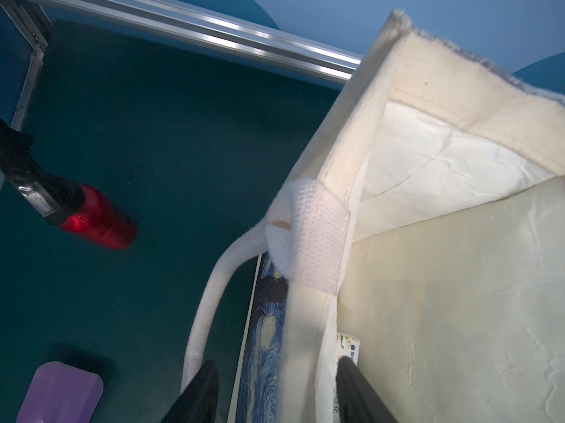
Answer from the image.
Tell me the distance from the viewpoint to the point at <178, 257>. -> Approximately 319 millimetres.
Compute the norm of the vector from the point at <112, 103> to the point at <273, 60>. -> Roughly 248 millimetres in a straight line.
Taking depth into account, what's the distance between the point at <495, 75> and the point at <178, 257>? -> Just about 335 millimetres.
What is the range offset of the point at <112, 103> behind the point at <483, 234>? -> Something like 167 millimetres.
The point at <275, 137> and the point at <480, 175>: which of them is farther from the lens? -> The point at <275, 137>, it's more distant.
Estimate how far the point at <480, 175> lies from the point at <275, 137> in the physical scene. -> I get 299 millimetres.
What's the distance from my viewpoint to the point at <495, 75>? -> Depth: 97 millimetres.
